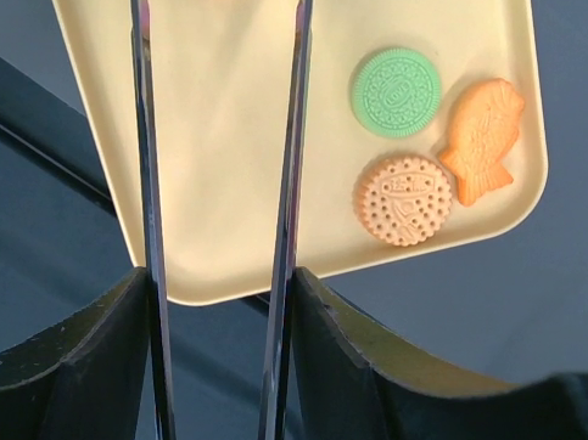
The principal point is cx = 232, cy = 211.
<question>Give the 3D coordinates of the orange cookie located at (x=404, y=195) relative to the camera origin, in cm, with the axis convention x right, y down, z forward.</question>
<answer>(8.9, -0.9, 24.5)</answer>
